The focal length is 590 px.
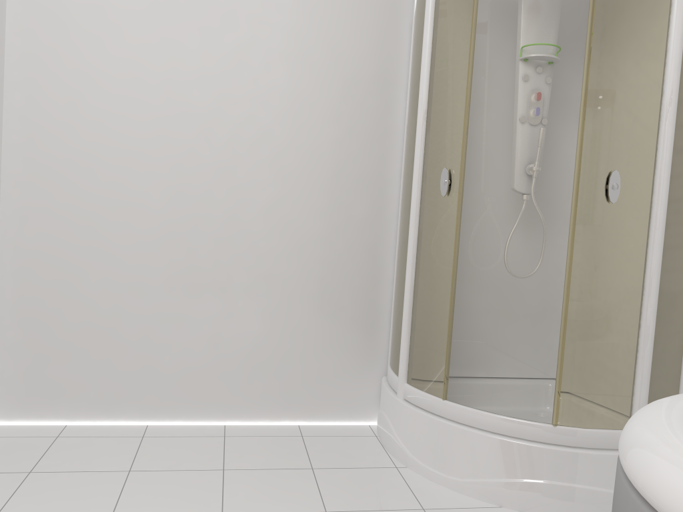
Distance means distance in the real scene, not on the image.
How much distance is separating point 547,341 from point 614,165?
3.95 ft

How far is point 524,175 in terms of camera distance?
261 cm

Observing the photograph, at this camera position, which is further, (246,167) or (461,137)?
(246,167)

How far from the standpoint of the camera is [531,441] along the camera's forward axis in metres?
2.04

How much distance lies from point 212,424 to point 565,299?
1.61m

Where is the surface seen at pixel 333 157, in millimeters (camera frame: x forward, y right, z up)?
(2670, -38, 444)

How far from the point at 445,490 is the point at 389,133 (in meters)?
1.53

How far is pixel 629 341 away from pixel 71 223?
2206 millimetres

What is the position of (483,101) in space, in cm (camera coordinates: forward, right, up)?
(275, 66, 72)

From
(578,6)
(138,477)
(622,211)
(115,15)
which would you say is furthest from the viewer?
(578,6)

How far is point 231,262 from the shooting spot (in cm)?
262

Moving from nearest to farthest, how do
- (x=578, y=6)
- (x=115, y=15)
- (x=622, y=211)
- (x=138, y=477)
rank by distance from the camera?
(x=622, y=211) → (x=138, y=477) → (x=115, y=15) → (x=578, y=6)

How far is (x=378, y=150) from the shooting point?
8.88 ft

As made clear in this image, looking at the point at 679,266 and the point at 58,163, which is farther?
the point at 58,163

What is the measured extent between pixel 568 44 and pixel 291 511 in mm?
2390

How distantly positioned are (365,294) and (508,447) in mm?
972

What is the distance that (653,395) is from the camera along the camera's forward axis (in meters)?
2.02

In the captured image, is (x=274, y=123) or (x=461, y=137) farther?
(x=274, y=123)

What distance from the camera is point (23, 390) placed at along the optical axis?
250 cm

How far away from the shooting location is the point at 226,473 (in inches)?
85.3

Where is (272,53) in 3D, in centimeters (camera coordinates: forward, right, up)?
(259, -30, 89)

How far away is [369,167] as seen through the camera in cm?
270

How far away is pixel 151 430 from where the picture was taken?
8.33ft
